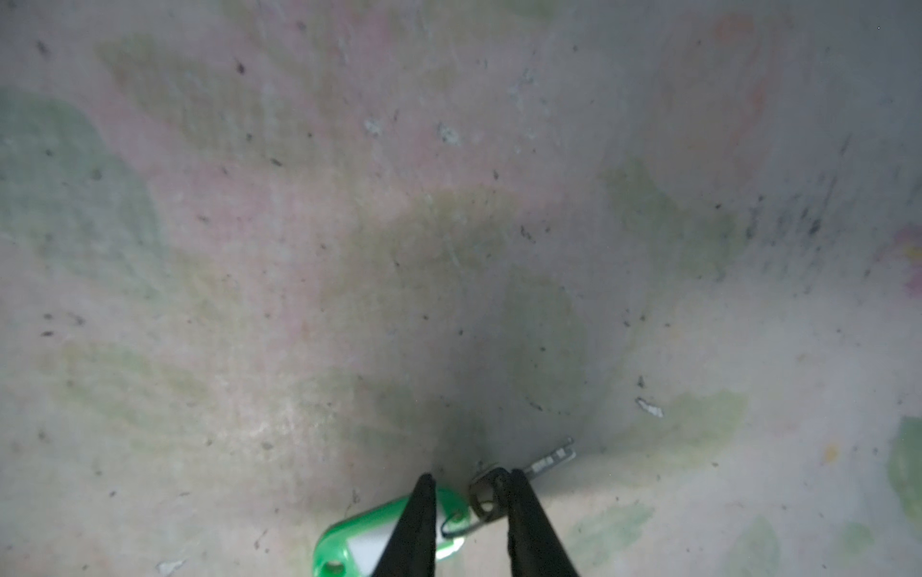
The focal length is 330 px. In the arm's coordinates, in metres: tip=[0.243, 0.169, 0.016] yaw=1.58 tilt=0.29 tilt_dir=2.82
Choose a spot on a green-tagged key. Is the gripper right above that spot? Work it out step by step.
Green-tagged key: at (549, 458)
Where the gripper would land: (463, 472)
Offset right in the image ~ 0.027 m
Offset up in the image ~ 0.002 m
Image right, in the arm's axes = (cos(yaw), sin(yaw)) = (cos(1.58), sin(1.58)) = (-0.009, 1.000)
Image up, in the arm's axes = (-sin(yaw), cos(yaw)) = (-1.000, -0.009)
Move = offset right * image right + offset up * image up = 0.027 * (-0.009, 1.000) + 0.002 * (-1.000, -0.009) = (-0.002, 0.027) m
Goal = tip + move = (0.243, 0.169) + (-0.002, 0.027) = (0.241, 0.196) m
Distance to move = sqrt((-0.002)**2 + 0.027**2) = 0.027 m
Lined up (within 0.02 m)? 0.027 >= 0.02, so no
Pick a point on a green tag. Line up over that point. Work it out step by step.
Green tag: at (349, 545)
Where the gripper would land: (463, 472)
Offset right in the image ~ -0.035 m
Offset up in the image ~ -0.019 m
Image right, in the arm's axes = (cos(yaw), sin(yaw)) = (cos(1.58), sin(1.58)) = (-0.009, 1.000)
Image up, in the arm's axes = (-sin(yaw), cos(yaw)) = (-1.000, -0.009)
Move = offset right * image right + offset up * image up = -0.035 * (-0.009, 1.000) + (-0.019) * (-1.000, -0.009) = (0.019, -0.035) m
Goal = tip + move = (0.243, 0.169) + (0.019, -0.035) = (0.262, 0.134) m
Distance to move = sqrt(0.019**2 + (-0.035)**2) = 0.040 m
Lined up before the move (within 0.02 m)? 0.040 >= 0.02, so no
